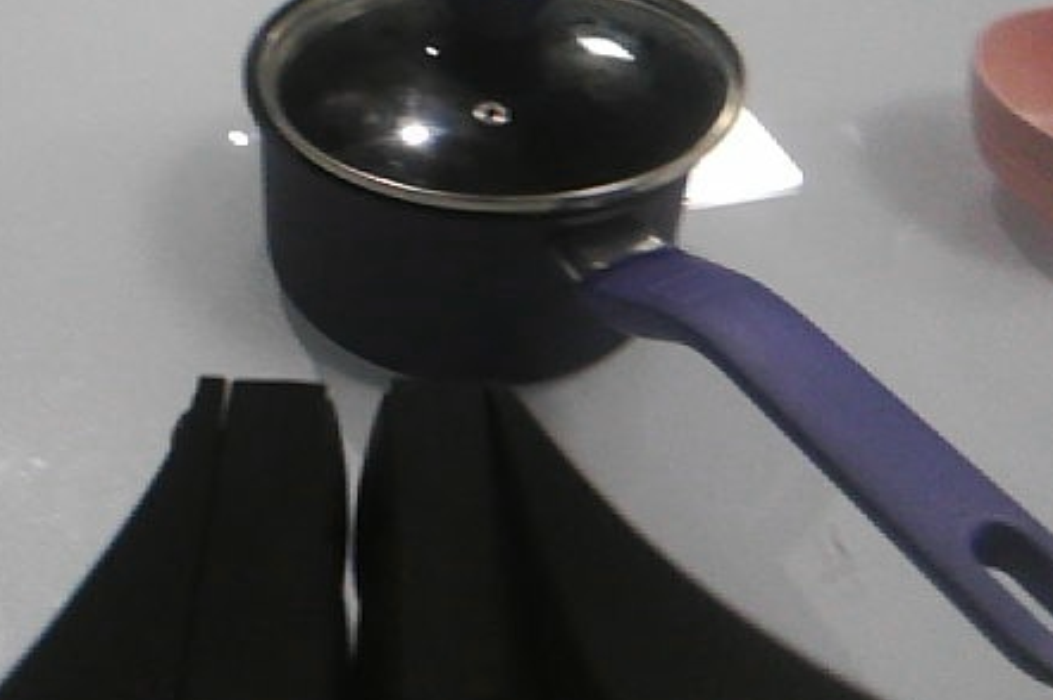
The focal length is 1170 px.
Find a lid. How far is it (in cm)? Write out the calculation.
Position in the image: (472, 79)
Edge pixels: (248, 59), (737, 59)
Span in the image = 737 - 248 = 489 px
Physical span: about 17.7 cm
Distance = focal length * physical span / span in the image = 1170 * 17.7 / 489 = 42.3 cm
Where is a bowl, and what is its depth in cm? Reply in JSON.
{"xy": [1049, 67], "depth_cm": 52.5}
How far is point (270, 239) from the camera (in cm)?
44.1
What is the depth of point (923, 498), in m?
0.26
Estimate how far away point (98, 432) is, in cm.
39.9
